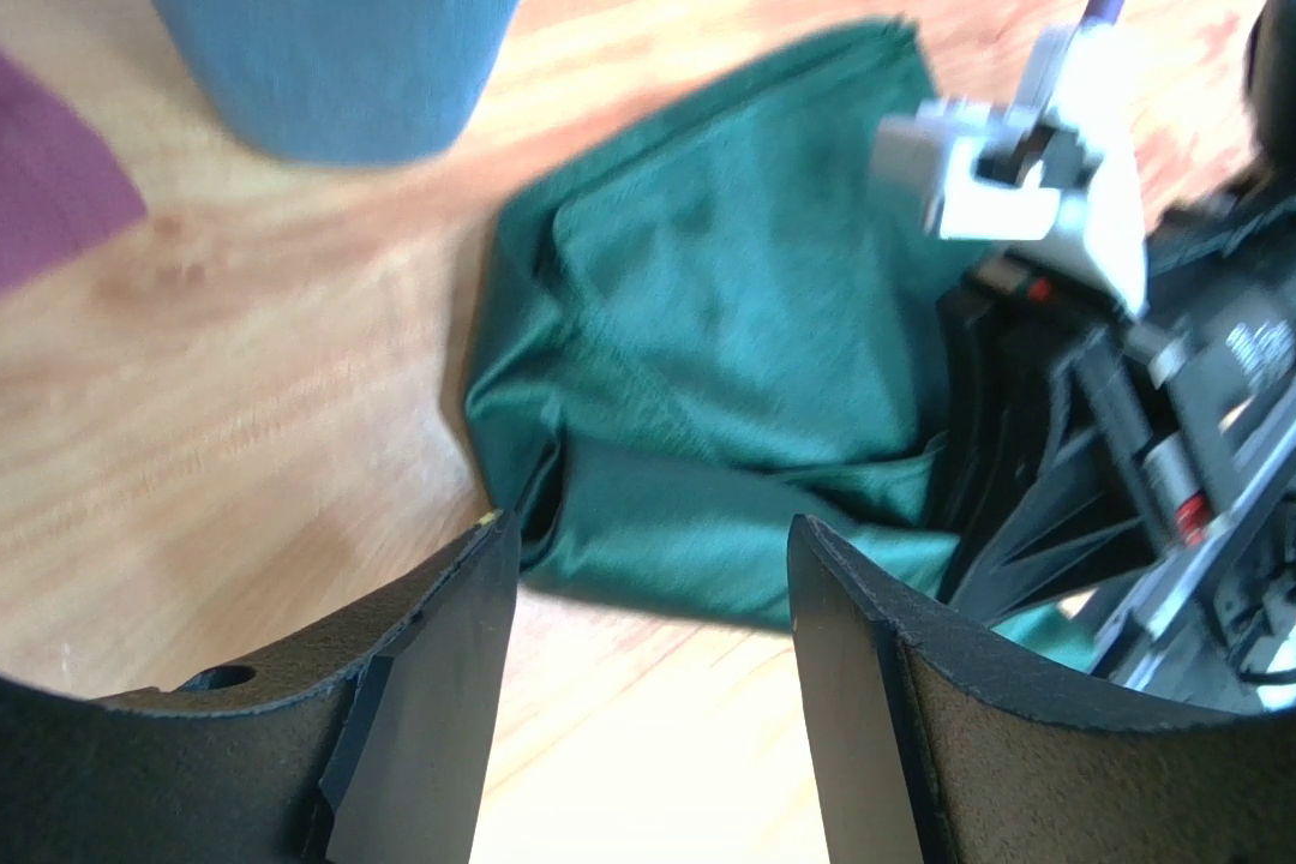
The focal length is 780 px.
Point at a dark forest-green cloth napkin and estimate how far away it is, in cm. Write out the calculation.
Pixel: (707, 391)
Edge pixels: (696, 616), (749, 64)
Size in pixels = √((749 - 696)² + (616 - 64)²) = 555 px
Real size ≈ 18.7 cm
Depth = focal length · real size / size in pixels = 780 · 18.7 / 555 = 26.3 cm
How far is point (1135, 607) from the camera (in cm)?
38.9
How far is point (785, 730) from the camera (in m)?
0.26
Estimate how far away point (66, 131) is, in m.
0.17
